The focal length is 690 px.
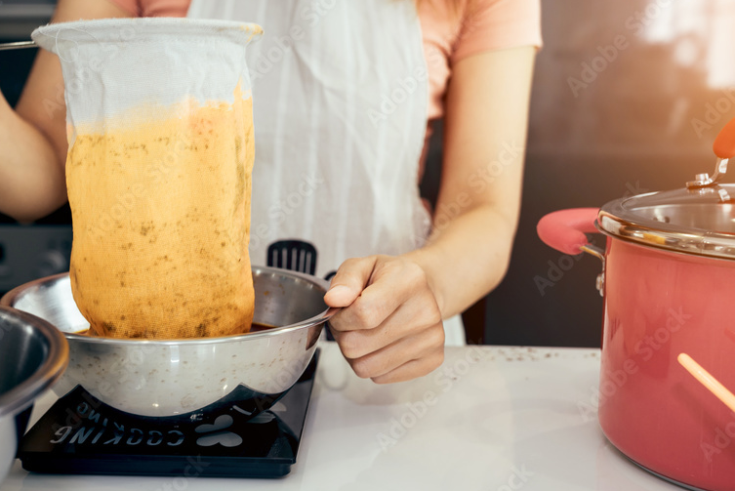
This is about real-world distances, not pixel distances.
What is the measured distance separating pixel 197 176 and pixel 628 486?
0.37m

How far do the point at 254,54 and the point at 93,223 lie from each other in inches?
21.1

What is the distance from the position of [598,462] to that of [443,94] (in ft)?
2.16

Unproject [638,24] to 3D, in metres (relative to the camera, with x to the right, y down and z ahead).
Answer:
(0.54, -0.44, 1.36)

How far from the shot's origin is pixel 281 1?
958 mm

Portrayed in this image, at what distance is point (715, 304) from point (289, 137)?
67 cm

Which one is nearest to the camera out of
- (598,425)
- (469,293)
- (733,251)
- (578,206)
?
(733,251)

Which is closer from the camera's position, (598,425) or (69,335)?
(69,335)

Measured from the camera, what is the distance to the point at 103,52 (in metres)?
0.45

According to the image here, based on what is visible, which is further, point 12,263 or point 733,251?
point 12,263

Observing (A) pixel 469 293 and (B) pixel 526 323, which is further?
(B) pixel 526 323

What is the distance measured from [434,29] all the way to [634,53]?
0.59m

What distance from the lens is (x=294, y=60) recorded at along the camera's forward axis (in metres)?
0.96

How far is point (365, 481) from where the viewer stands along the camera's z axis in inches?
19.0

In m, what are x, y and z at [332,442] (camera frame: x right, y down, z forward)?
(-0.03, 0.15, 0.54)

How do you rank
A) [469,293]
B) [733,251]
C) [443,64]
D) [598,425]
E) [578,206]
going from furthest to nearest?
[578,206] > [443,64] > [469,293] > [598,425] > [733,251]

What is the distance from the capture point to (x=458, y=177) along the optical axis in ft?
3.10

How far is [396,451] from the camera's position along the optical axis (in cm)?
52

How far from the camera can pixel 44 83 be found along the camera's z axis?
36.6 inches

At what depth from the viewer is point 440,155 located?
54.8 inches

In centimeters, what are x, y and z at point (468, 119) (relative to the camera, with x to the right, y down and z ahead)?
(14, -17, 95)

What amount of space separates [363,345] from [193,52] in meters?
0.26

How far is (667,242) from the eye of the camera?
42cm
